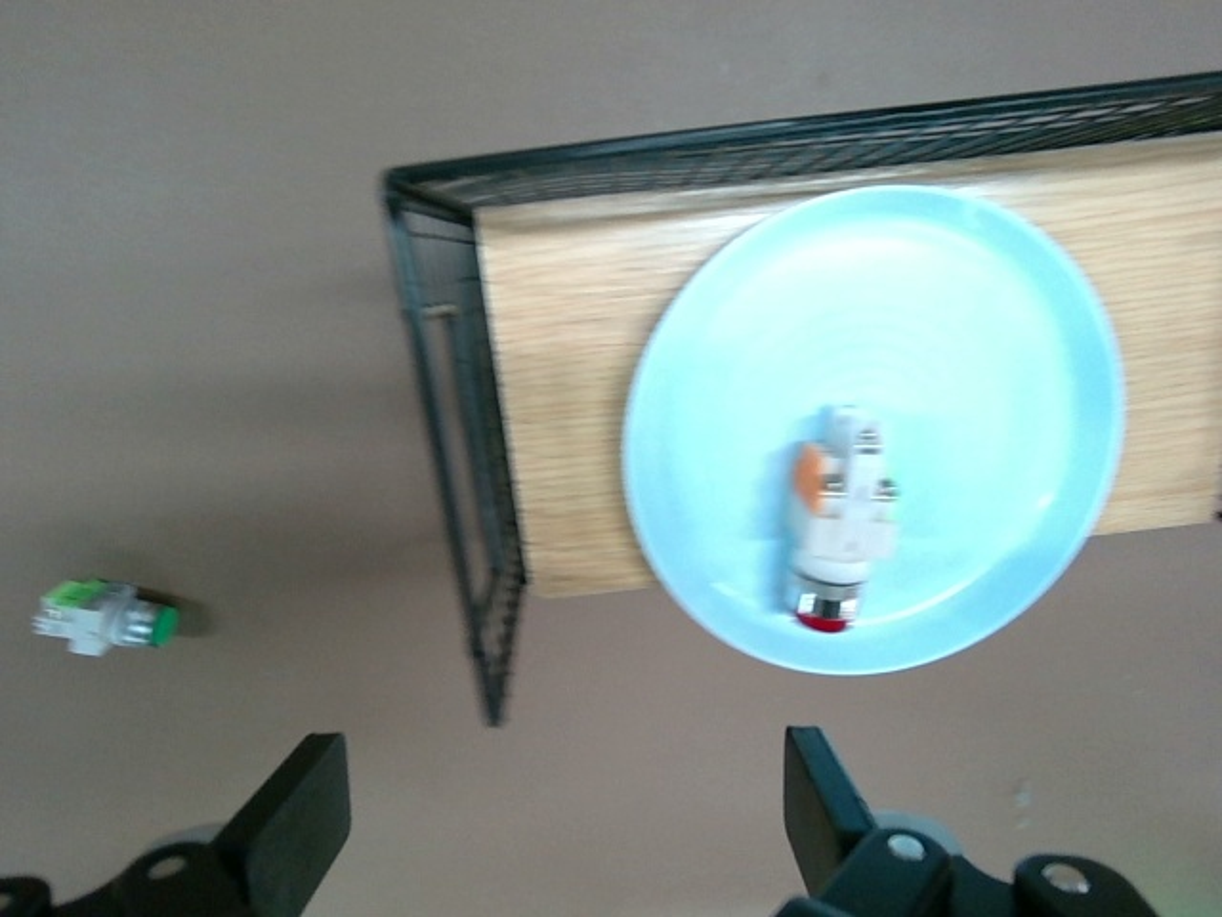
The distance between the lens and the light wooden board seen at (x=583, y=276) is 10.5 inches.
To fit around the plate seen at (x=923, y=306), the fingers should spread 7.4 inches.
